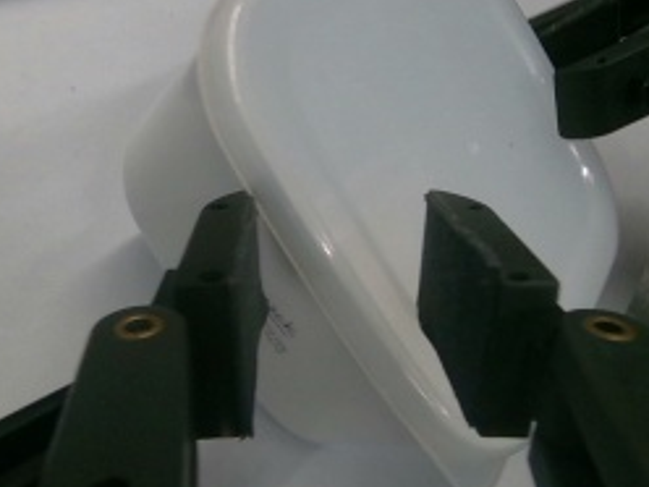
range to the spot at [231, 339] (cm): 7.7
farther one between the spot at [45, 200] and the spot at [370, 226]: spot at [45, 200]
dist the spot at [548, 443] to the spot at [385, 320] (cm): 3.9
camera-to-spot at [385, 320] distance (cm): 10.5
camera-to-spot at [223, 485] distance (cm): 14.3
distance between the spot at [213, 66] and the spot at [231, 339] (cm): 5.7
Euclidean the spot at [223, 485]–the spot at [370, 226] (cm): 7.8
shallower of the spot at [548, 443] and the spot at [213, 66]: spot at [548, 443]
